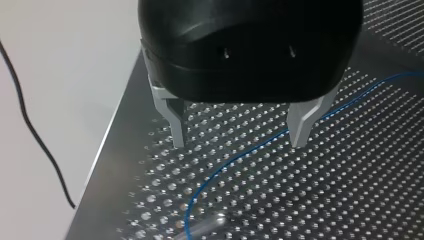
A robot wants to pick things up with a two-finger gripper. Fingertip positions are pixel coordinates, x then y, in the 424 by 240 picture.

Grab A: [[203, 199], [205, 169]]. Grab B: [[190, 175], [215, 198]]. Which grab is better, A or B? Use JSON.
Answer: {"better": "B", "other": "slips"}

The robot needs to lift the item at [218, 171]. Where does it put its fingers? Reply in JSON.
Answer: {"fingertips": [[190, 183], [209, 197]]}

